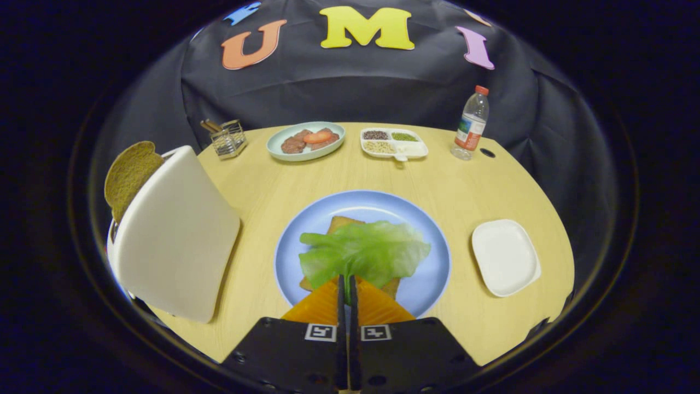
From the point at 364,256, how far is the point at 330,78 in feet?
2.252

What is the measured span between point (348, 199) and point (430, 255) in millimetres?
144

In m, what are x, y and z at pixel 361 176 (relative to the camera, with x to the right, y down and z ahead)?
(0.013, -0.052, 0.329)

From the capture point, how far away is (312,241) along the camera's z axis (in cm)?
18.9

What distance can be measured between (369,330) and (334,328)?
1.7 centimetres

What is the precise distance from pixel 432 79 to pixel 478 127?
1.298ft

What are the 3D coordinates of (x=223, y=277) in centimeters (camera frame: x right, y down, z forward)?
(-18.4, 12.3, 17.0)

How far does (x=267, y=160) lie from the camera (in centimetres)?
37.8

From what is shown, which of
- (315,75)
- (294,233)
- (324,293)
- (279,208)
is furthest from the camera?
(315,75)

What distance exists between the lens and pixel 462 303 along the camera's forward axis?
0.489ft

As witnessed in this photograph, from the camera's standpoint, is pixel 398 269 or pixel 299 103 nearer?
pixel 398 269

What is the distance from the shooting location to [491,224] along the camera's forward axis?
0.227m

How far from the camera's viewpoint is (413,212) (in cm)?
23.0

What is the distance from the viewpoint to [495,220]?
0.761 ft

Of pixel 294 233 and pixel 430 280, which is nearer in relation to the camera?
pixel 430 280

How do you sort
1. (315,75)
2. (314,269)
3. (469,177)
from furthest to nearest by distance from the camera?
(315,75) → (469,177) → (314,269)

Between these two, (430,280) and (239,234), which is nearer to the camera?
(430,280)

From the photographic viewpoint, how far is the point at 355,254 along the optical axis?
16.8 centimetres

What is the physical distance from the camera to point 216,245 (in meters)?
0.165

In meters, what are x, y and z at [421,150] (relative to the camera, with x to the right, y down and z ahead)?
(0.161, -0.139, 0.386)

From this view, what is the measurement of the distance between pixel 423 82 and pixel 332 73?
1.160 ft

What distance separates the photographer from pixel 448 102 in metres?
0.552

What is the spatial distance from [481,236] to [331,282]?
231 mm
